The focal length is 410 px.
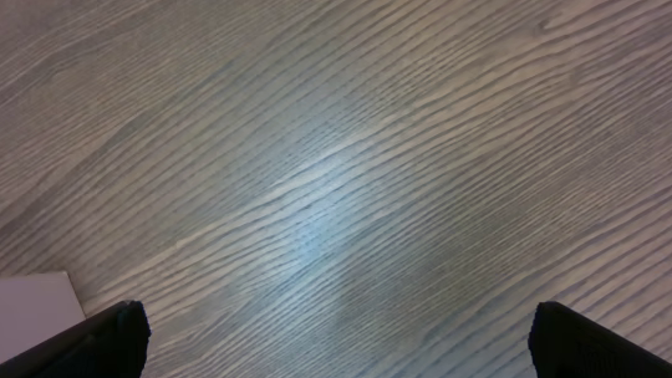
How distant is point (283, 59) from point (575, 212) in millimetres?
278

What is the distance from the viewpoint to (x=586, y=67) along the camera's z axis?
33.8 centimetres

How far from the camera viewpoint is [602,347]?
0.232ft

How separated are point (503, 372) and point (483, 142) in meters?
0.18

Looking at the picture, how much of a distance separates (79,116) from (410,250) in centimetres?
32.2

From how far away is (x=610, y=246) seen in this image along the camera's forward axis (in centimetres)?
32.0

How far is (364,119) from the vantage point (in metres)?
0.35

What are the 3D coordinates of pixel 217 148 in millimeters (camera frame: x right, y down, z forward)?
(-104, -36, 353)

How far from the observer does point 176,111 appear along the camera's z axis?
0.36m

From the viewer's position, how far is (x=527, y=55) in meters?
0.34

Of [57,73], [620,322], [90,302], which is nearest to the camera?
[620,322]

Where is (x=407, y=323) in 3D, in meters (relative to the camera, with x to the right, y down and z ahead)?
(0.057, 0.107, 0.325)

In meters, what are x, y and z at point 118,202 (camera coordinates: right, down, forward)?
(-0.192, 0.012, 0.354)

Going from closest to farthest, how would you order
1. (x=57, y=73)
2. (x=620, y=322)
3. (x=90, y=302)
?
1. (x=620, y=322)
2. (x=90, y=302)
3. (x=57, y=73)

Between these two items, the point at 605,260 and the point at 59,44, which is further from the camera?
the point at 59,44

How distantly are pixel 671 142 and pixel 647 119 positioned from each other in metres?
0.03

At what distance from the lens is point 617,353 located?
0.07 m

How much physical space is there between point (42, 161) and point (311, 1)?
28.6cm

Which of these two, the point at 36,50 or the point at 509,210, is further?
the point at 36,50

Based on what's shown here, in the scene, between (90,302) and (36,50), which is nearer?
(90,302)

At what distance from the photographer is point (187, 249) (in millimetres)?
345

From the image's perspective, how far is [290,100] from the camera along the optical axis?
0.35 meters

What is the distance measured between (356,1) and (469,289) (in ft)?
0.88
